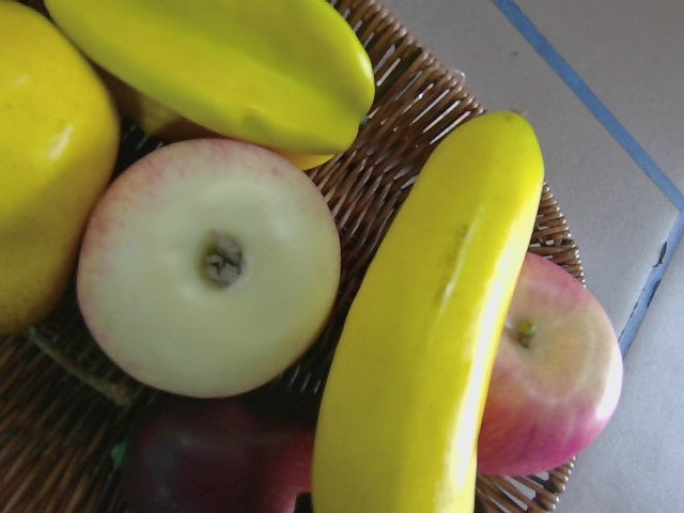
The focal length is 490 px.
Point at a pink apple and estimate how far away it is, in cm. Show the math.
Position in the image: (557, 376)
Edge pixels: (531, 473), (582, 287)
Size in the image = sqrt((582 - 531)^2 + (473 - 287)^2) = 193 px
Real size ≈ 5.4 cm
Distance from the camera = focal length * real size / size in the image = 490 * 5.4 / 193 = 13.7 cm
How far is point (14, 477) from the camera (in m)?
0.17
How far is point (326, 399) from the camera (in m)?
0.12
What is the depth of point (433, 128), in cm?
20.7
